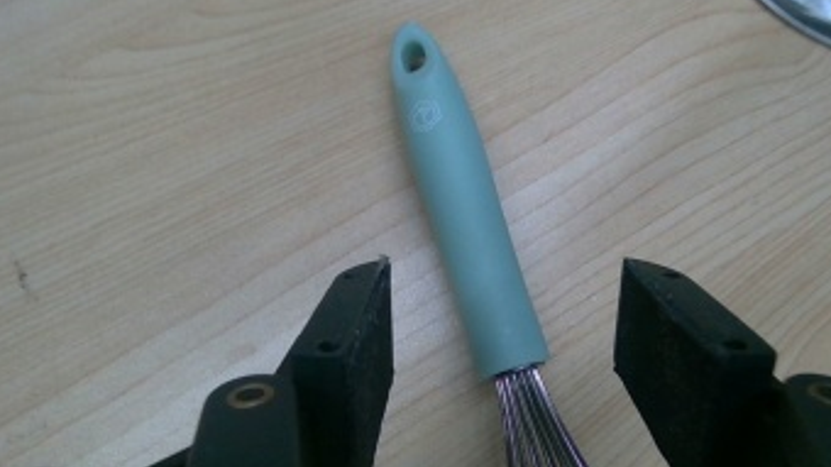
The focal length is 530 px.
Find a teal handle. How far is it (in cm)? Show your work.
Pixel: (441, 130)
Opposite edges: (427, 208), (495, 186)
Size in the image = √((495 - 427)² + (208 - 186)²) = 71 px
Actual size ≈ 2.2 cm
Depth = focal length × actual size / size in the image = 530 × 2.2 / 71 = 16.4 cm
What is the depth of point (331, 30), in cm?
19.8
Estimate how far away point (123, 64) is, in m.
0.192
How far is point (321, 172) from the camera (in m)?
0.185
